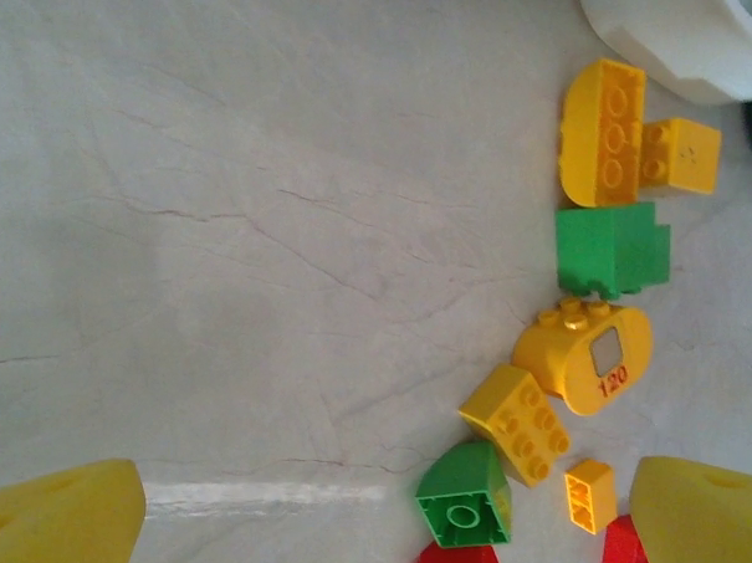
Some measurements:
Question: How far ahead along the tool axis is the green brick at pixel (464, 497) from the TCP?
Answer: Roughly 79 mm

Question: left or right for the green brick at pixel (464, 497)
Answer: Right

